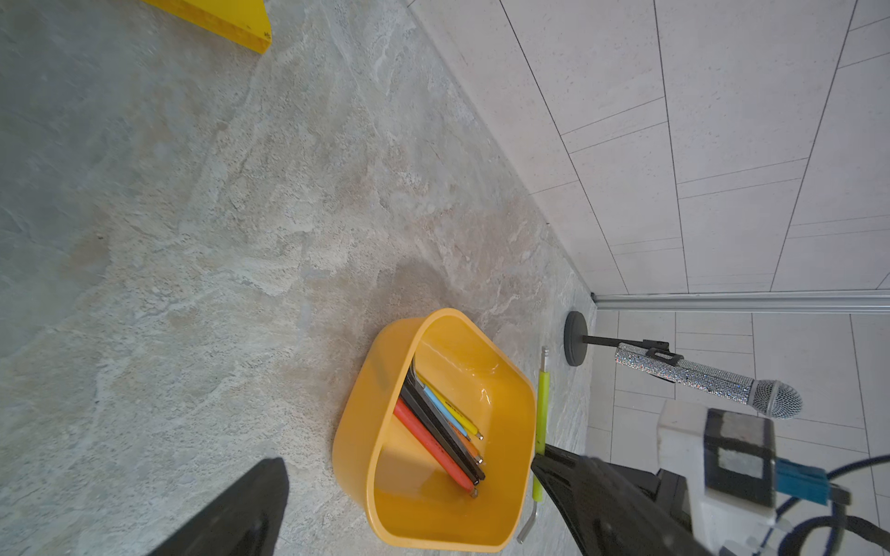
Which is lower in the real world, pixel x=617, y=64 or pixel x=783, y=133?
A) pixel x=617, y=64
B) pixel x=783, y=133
A

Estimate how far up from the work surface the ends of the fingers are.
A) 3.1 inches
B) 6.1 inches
B

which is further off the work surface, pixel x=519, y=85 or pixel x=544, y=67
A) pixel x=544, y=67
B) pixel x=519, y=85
A

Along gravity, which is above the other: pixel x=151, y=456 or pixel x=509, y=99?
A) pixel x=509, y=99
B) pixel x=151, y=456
A

